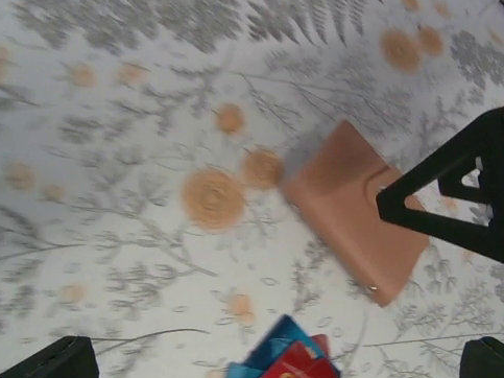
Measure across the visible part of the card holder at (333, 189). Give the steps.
Physical size ≈ 10.4 cm
Opposite edges: (316, 154), (413, 267)
Size in the image = √((413 - 316)² + (267 - 154)²) = 149 px
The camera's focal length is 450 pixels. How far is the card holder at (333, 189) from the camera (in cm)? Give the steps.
Distance = focal length · physical size / size in the image = 450 · 10.4 / 149 = 31.4 cm
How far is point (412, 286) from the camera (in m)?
0.32
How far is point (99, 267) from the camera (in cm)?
24.1
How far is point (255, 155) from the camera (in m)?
0.30
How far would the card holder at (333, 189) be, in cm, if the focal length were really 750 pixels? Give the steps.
Distance = focal length · physical size / size in the image = 750 · 10.4 / 149 = 52.3 cm
